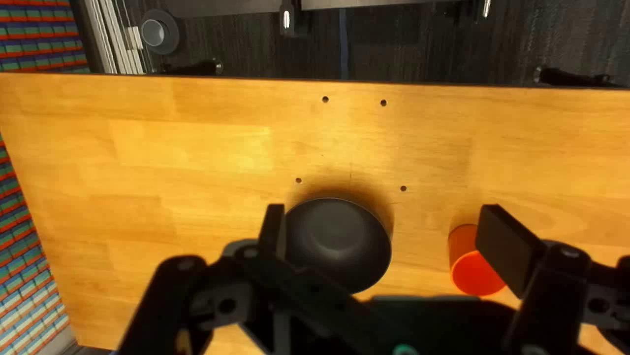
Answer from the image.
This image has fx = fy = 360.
[INFO] dist the spot at pixel [410, 181] to the spot at pixel [39, 260] (cm): 89
[INFO] nearer the camera, the spot at pixel [433, 312] or the spot at pixel [115, 196]: spot at pixel [433, 312]
[INFO] closest between the spot at pixel [39, 260] and the spot at pixel [410, 181]: spot at pixel [410, 181]
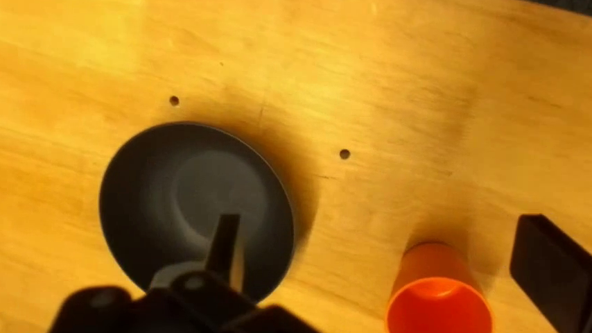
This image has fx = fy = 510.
[INFO] dist the spot at pixel [360, 322] to the spot at pixel [260, 53] (cm): 27
[INFO] nearer the camera, the spot at pixel [360, 322] or the spot at pixel [154, 308]: spot at pixel [154, 308]
